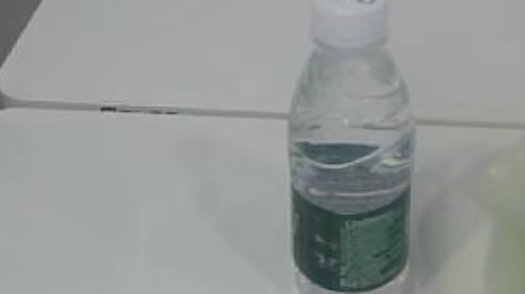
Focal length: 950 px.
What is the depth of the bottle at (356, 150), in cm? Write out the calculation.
Actual span ~ 5.5 cm
Opposite edges: (289, 150), (413, 150)
Apparent span = 413 - 289 = 124 px
Depth = focal length * actual span / apparent span = 950 * 5.5 / 124 = 42.1 cm
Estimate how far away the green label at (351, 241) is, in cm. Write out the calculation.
Actual span ~ 5.4 cm
Opposite edges: (293, 241), (407, 241)
Apparent span = 407 - 293 = 114 px
Depth = focal length * actual span / apparent span = 950 * 5.4 / 114 = 45.0 cm
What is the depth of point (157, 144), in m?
0.589
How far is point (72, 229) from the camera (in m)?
0.531
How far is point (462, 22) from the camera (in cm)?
70.7
